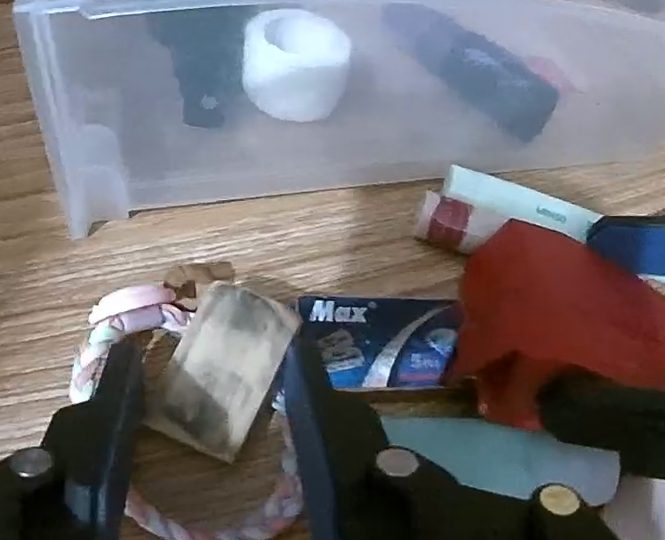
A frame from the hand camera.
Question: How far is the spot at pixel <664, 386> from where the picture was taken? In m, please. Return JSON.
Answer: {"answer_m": 0.114}

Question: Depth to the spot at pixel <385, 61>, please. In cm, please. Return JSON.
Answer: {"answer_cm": 13.3}

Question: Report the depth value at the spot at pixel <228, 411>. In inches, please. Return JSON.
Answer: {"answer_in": 4.7}

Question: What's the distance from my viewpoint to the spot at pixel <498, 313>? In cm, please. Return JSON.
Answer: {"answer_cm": 13.0}

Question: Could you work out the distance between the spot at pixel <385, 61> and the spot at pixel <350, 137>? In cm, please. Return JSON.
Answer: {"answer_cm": 2.9}

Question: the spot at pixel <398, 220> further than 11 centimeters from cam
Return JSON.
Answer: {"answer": true}

